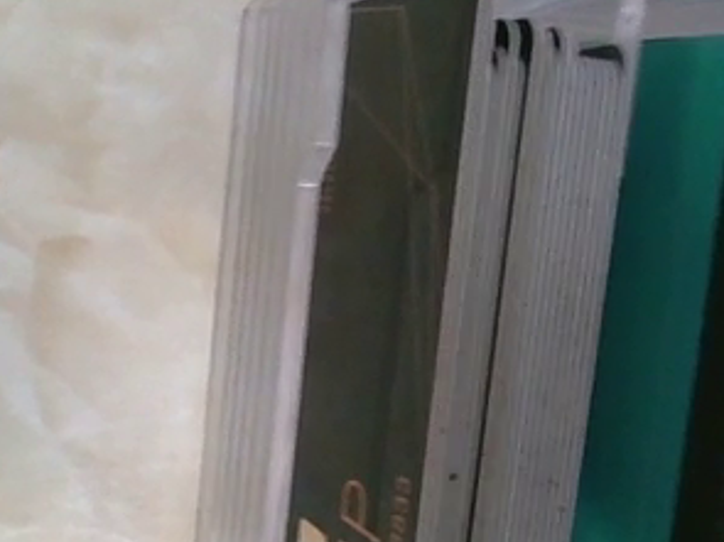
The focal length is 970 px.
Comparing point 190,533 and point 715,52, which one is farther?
point 190,533

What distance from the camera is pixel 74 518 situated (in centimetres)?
16.5

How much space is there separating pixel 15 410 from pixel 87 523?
23mm

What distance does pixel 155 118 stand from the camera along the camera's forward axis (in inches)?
6.30

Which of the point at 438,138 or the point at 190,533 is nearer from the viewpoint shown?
the point at 438,138

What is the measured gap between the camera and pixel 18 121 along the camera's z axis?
0.529 ft

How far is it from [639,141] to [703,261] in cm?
1.7

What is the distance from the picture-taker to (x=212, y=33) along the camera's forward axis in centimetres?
15.9

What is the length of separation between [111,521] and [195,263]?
0.047m

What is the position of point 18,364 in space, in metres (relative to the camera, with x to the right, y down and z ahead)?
(-0.058, 0.016, 0.164)

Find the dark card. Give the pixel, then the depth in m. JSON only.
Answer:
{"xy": [381, 339], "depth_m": 0.112}

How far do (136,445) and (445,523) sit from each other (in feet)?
0.250

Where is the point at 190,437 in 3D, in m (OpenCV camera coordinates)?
(-0.029, 0.028, 0.163)

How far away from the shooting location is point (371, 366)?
0.376 feet

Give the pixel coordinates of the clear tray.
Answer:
(258, 317)

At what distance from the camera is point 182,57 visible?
159 mm

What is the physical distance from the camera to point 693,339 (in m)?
0.108

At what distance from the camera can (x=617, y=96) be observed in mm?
103
